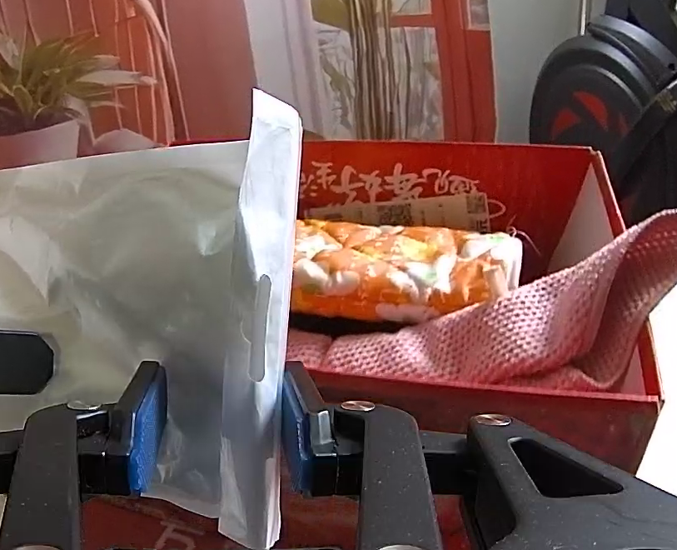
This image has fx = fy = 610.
(1) If you stretched a string from the pink knitted cloth at pixel x=541, y=317 straight to point x=580, y=90, how long would it be? Tell me briefly.
Solution: About 101.7 cm.
(2) Point to the orange flowered soft roll, then give the depth in centimetres.
Solution: x=400, y=267, 34.0 cm
(3) Could you estimate how far point x=190, y=438 is from the camera? Tell me briefly.
Solution: Roughly 14.9 cm.
(4) nearer the camera? point x=168, y=177 or point x=500, y=287
Tell me briefly.
Solution: Pretty sure it's point x=168, y=177.
